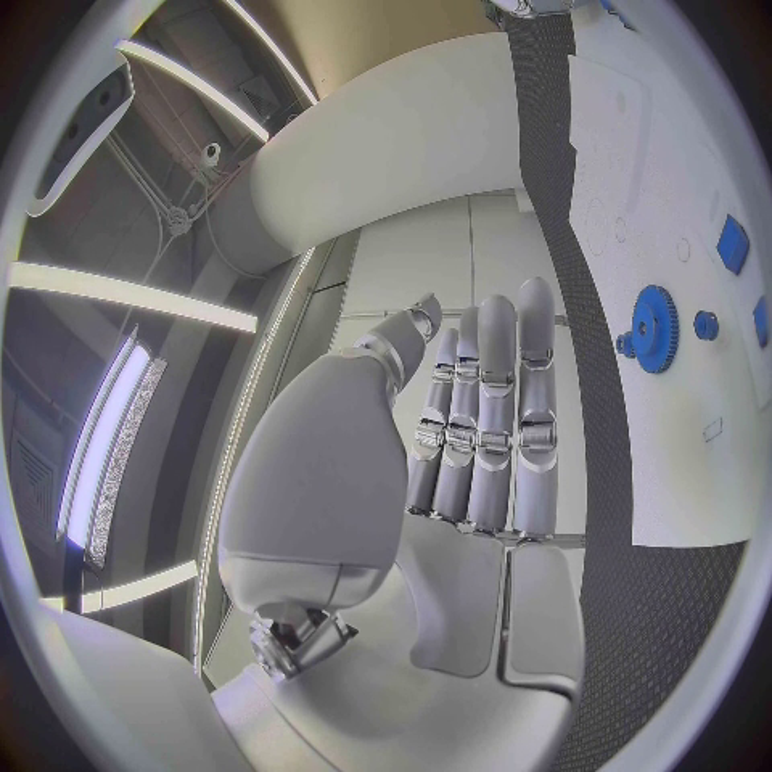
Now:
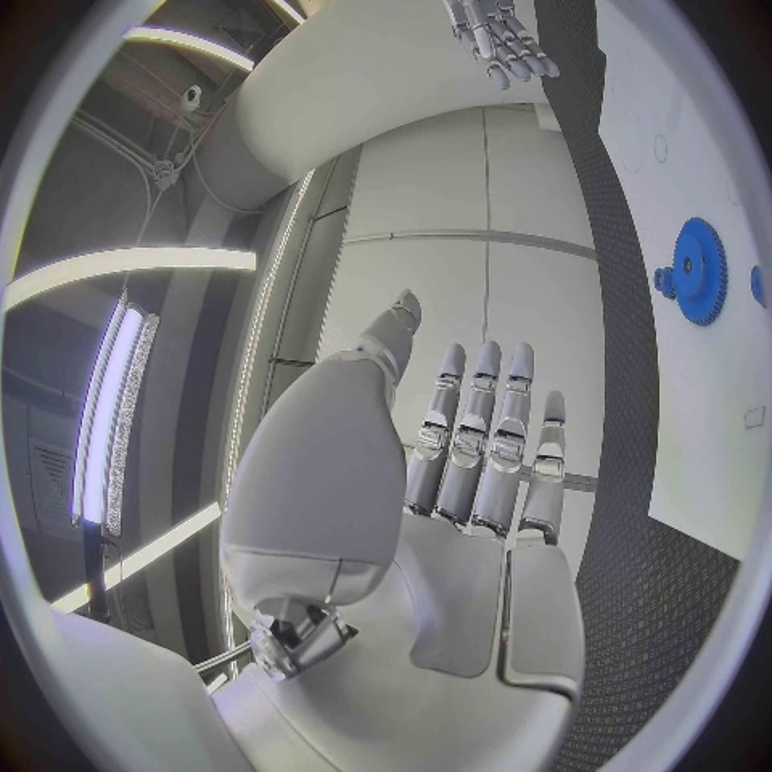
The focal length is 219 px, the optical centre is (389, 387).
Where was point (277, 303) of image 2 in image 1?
[272, 368]
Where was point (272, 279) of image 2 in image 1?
[269, 343]
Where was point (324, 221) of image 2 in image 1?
[322, 294]
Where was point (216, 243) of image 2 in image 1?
[218, 300]
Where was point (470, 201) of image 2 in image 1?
[458, 282]
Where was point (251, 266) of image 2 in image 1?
[250, 328]
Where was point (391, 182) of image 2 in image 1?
[386, 263]
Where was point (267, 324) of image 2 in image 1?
[261, 387]
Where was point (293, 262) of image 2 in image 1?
[290, 331]
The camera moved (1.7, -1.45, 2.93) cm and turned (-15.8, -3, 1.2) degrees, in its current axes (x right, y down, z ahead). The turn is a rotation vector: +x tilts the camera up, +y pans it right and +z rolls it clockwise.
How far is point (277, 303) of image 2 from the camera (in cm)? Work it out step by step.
In image 1: (272, 368)
Lens distortion: too large to triangulate
Depth ≈ 172.7 cm
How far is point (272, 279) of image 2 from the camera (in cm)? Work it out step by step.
In image 1: (269, 343)
Lens distortion: too large to triangulate
Depth ≈ 163.2 cm
